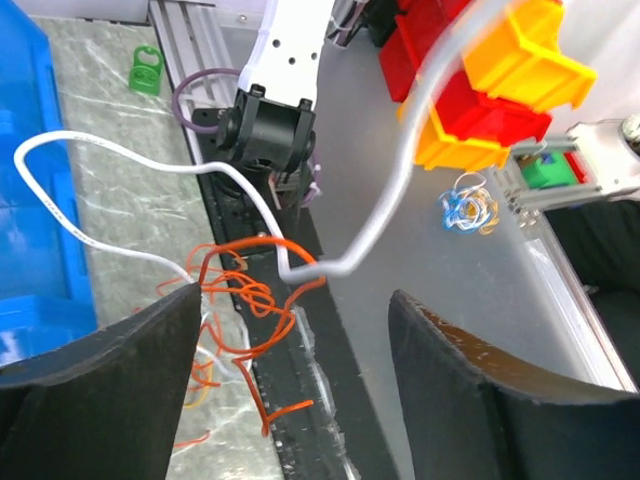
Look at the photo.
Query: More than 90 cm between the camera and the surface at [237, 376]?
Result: No
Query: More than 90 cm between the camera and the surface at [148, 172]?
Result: No
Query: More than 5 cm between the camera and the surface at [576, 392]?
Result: Yes
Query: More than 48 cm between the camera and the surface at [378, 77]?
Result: Yes
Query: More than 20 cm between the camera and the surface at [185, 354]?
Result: No
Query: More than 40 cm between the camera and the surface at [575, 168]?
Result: Yes
